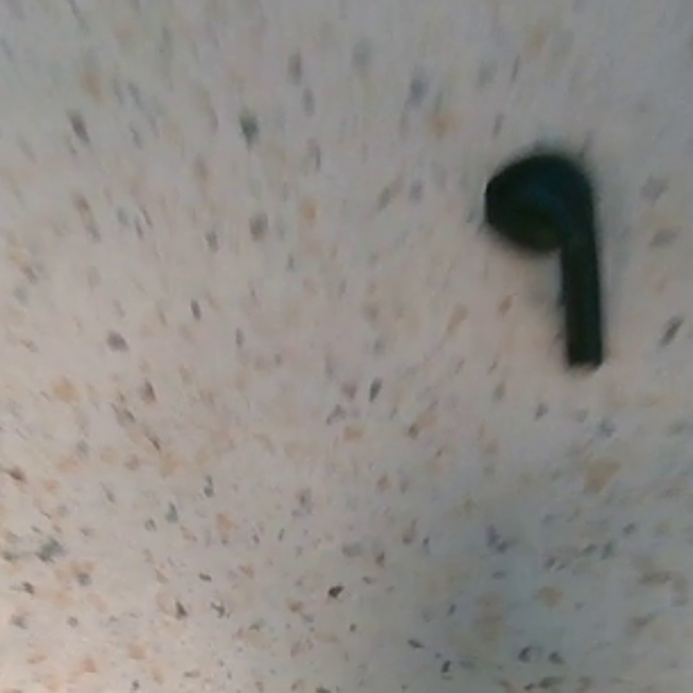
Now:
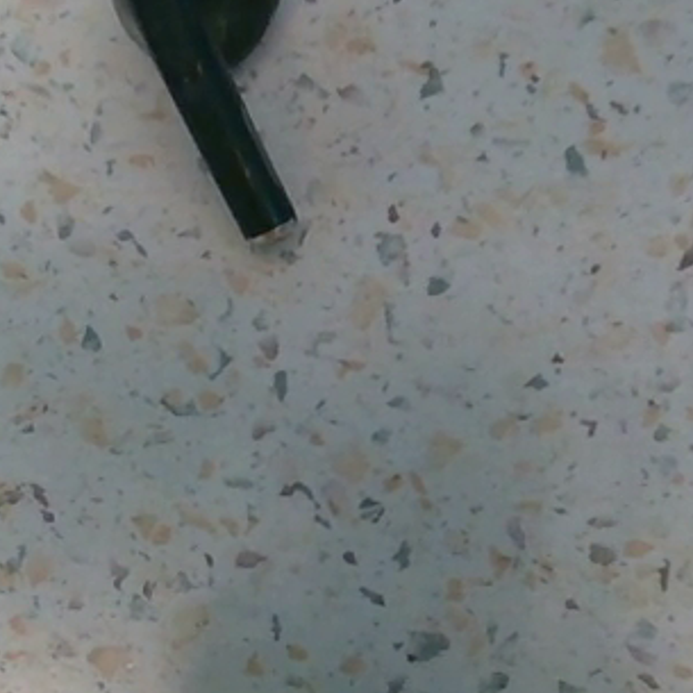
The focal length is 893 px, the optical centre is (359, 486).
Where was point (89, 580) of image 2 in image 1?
out of view
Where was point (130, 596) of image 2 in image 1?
out of view
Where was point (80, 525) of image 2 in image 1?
out of view
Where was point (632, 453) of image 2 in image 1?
out of view
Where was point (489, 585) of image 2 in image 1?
out of view
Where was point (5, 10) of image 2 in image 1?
out of view
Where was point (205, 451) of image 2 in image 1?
out of view
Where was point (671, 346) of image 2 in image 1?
out of view
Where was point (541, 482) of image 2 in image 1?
out of view
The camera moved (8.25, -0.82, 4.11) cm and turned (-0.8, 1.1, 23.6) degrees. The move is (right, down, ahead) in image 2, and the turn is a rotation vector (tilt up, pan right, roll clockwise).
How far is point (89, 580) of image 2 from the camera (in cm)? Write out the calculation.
Same point in image 1: out of view, so can't triangulate
Estimated depth ≈ 9.5 cm
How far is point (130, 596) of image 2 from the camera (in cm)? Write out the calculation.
Same point in image 1: out of view, so can't triangulate
Estimated depth ≈ 9.4 cm
